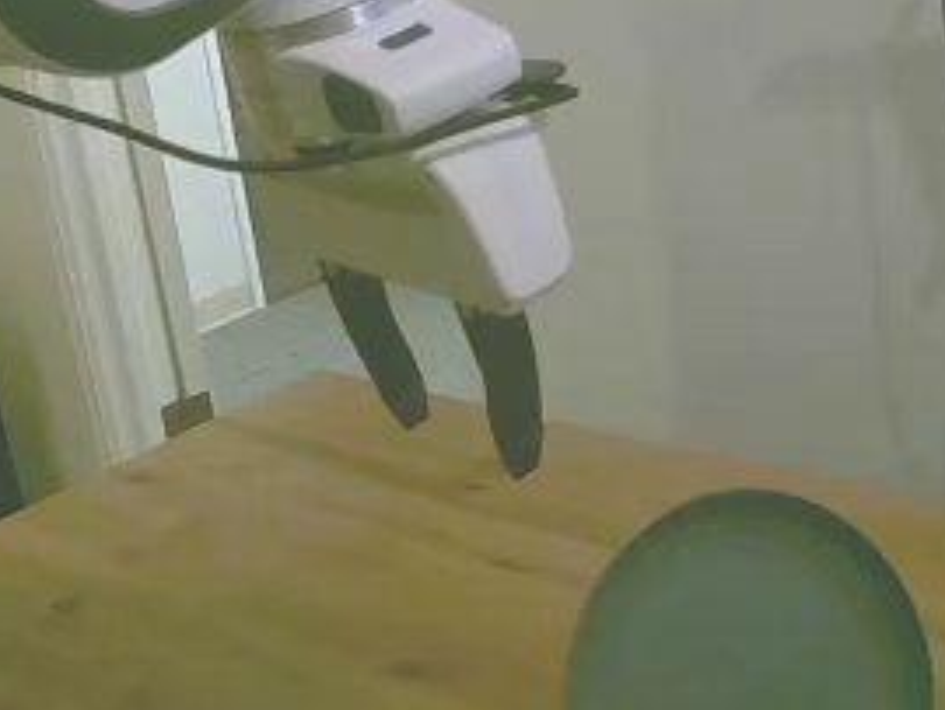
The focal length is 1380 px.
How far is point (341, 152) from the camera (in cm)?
56.1
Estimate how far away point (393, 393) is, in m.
0.667
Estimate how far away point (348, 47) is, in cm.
52.7
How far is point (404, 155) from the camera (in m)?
0.519
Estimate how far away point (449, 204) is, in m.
0.527
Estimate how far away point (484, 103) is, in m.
0.529
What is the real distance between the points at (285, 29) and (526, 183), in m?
0.110
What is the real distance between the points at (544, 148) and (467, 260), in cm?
5.3
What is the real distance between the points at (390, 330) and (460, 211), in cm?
16.2
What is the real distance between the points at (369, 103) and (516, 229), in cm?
7.3
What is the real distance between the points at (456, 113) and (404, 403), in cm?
20.8
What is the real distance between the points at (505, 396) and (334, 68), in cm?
16.3
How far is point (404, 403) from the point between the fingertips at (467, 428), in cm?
4.1
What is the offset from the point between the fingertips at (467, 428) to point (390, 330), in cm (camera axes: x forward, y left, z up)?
1.4, 3.7, 4.5
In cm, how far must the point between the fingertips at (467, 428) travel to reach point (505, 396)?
6.5
